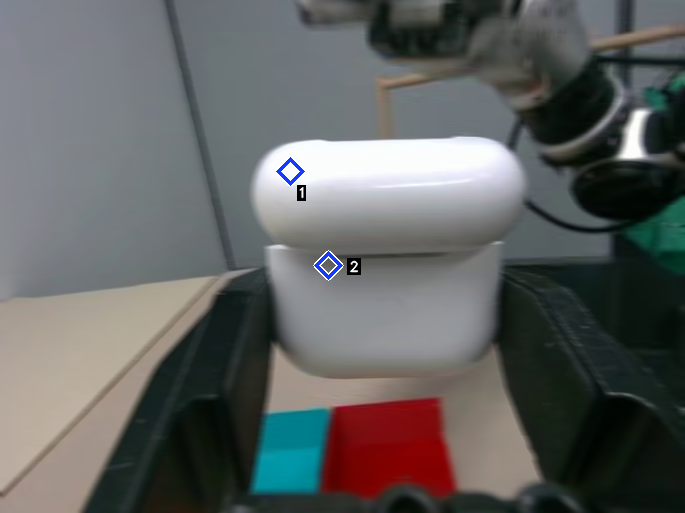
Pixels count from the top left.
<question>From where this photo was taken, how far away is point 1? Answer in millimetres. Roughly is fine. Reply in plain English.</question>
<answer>That's 74 millimetres.</answer>
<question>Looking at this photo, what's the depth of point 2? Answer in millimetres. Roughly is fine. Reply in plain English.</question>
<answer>About 85 millimetres from the camera.</answer>
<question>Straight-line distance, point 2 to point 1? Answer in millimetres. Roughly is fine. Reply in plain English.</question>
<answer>I get 21 millimetres.</answer>
